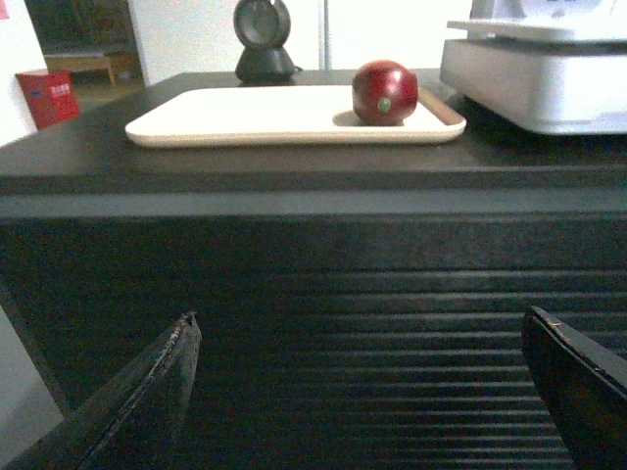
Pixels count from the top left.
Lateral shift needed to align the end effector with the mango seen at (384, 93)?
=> Right 1.8 in
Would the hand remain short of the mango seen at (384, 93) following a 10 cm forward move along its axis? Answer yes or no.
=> Yes
